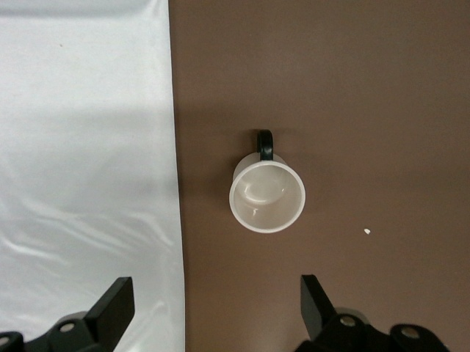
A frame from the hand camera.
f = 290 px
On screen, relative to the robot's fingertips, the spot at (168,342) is lower.
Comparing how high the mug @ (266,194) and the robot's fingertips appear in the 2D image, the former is higher.
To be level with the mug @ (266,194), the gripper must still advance 28.2cm.
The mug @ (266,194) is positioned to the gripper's right.
